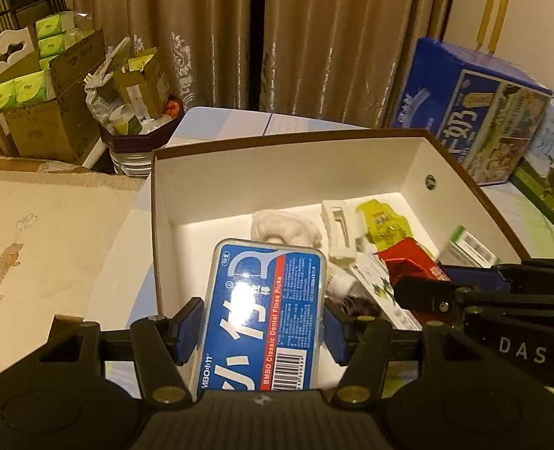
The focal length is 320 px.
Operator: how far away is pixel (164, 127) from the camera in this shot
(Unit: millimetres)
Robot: It's roughly 940 mm from the lens.
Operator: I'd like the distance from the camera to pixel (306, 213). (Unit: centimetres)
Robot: It's about 41.4 cm away.
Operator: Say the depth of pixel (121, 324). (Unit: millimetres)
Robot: Around 290 mm.
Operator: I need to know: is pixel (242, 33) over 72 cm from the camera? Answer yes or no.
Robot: yes
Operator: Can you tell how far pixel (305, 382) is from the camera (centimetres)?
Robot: The depth is 12.1 cm.
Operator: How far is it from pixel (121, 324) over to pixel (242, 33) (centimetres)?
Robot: Roughly 130.3 cm in a straight line.
